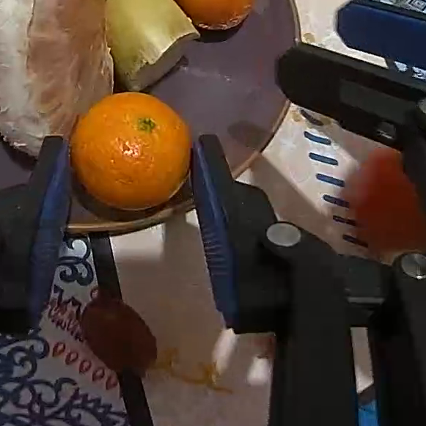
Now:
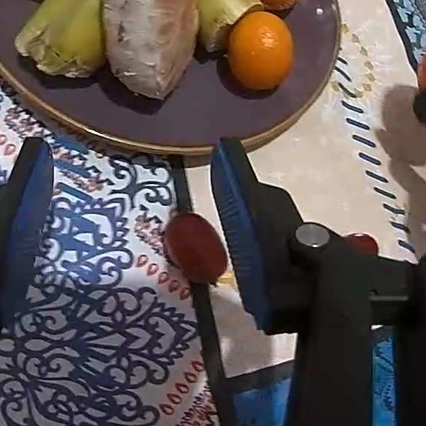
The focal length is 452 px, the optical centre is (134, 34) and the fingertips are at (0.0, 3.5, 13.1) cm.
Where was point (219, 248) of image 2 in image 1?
[147, 333]
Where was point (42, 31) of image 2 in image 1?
out of view
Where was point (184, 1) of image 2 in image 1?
[73, 53]
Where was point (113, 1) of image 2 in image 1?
out of view
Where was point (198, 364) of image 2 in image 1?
out of view
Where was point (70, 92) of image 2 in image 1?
out of view
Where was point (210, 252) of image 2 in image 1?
[138, 338]
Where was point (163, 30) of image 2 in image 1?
[45, 97]
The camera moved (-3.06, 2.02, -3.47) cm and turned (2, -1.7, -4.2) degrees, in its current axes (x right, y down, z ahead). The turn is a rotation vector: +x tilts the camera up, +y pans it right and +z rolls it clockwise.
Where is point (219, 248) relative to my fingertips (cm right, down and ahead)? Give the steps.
Same point in image 1: (147, 333)
Lens distortion: too large to triangulate
Depth: about 14.4 cm
Right of the camera: about 3.0 cm
Down from the camera: about 7.5 cm
Offset = (right, down, depth) - fingertips = (3.0, 7.5, 14.4) - (0.0, 3.5, 13.1) = (3.0, 4.0, 1.3) cm
Between the fingers? no
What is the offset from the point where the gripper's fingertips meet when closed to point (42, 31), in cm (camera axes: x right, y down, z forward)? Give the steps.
Same point in image 1: out of view, so can't triangulate
Depth: about 16.4 cm
Right of the camera = (x - centre x) * depth / focal length = (42 - 134) * 16.4 / 452 = -3.3 cm
Down from the camera = (y - centre y) * depth / focal length = (31 - 34) * 16.4 / 452 = -0.1 cm
Offset = (right, down, depth) - fingertips = (-3.3, -0.1, 16.4) - (0.0, 3.5, 13.1) = (-3.3, -3.6, 3.3) cm
Between the fingers? no
